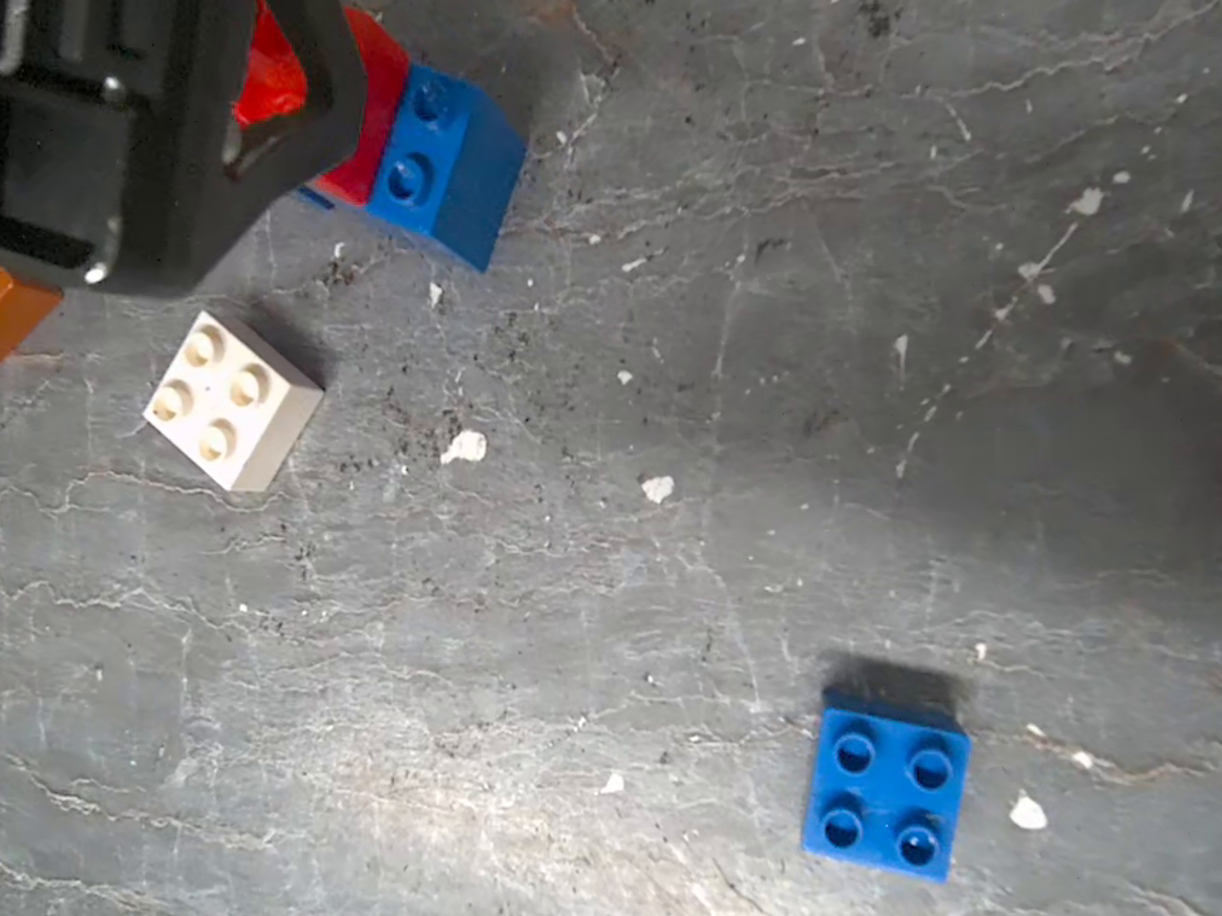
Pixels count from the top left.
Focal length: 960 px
| the white square lego brick measured width | 36 mm |
| the white square lego brick distance from lens | 243 mm |
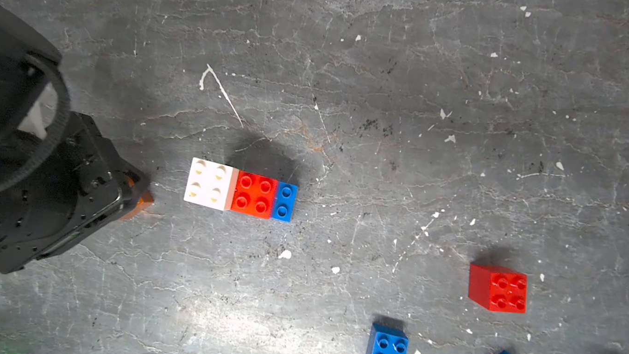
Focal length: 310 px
| the white square studded plastic brick measured width | 35 mm |
| the white square studded plastic brick distance from lens | 235 mm |
